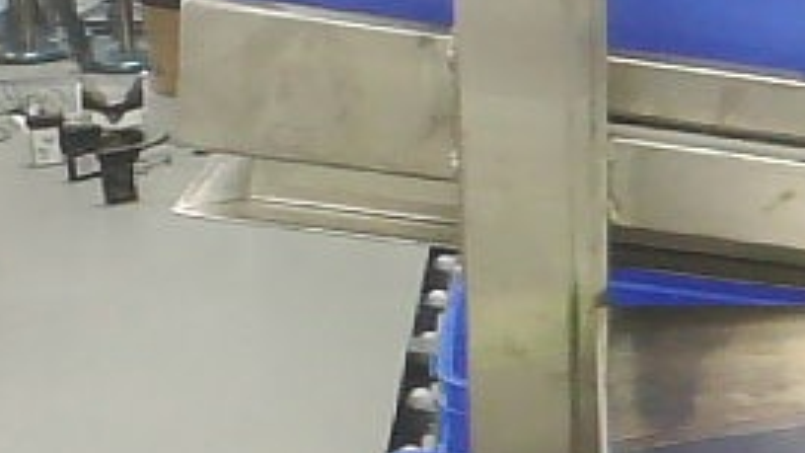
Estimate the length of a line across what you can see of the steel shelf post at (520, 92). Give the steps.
Actual size ≈ 6.1 cm
Edge pixels: (457, 93), (605, 92)
Apparent size = sqrt((605 - 457)^2 + (93 - 92)^2) = 148 px
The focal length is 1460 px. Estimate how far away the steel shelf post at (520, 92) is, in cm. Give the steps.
Depth = focal length * actual size / apparent size = 1460 * 6.1 / 148 = 60.2 cm
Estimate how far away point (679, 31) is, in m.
0.687
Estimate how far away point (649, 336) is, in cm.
60.0
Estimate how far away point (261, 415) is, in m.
2.145
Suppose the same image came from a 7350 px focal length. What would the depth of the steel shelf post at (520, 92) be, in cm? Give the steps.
Depth = focal length * actual size / apparent size = 7350 * 6.1 / 148 = 302.9 cm
